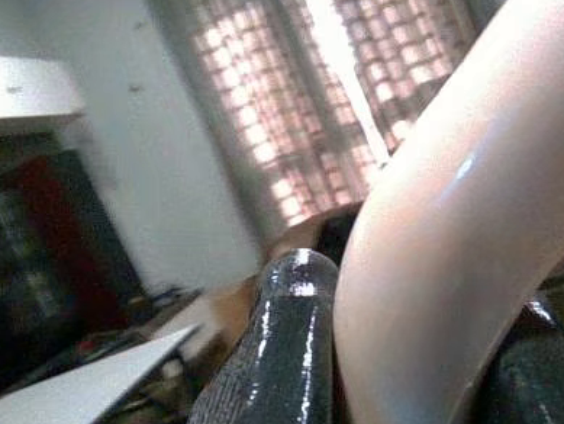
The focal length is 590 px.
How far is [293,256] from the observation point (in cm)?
10.4

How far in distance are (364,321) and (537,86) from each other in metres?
0.031

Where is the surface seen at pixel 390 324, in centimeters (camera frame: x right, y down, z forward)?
(1.2, 1.2, 6.3)

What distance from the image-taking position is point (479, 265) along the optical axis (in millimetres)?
59

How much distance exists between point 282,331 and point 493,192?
0.092 feet

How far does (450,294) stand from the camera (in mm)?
60

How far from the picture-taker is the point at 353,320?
0.066 metres

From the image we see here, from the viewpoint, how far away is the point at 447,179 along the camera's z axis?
0.060 m

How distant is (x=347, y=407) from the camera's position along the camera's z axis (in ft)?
0.218

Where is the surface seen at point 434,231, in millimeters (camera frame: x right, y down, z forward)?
(16, 2, 60)

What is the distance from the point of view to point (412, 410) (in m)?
0.063

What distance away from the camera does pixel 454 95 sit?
0.207 feet

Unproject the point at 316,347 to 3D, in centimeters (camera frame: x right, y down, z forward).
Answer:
(0.4, 1.5, 6.3)

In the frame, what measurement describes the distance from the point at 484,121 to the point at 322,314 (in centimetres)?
3.0

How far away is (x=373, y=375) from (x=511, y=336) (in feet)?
0.053

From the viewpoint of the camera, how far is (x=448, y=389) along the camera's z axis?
62 mm
